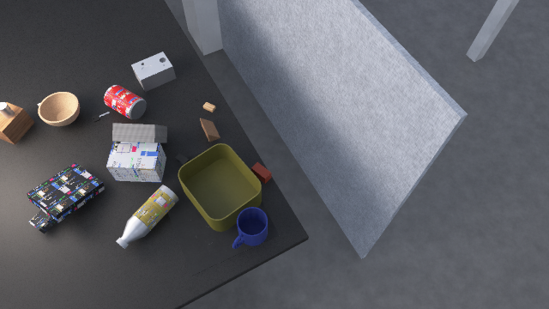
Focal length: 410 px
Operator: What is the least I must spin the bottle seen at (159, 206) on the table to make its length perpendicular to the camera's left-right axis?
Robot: Roughly 35°
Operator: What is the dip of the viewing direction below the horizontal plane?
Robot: Roughly 60°
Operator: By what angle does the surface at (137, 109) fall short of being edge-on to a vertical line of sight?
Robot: Roughly 1°
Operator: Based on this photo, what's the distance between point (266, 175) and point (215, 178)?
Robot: Roughly 5.9 in
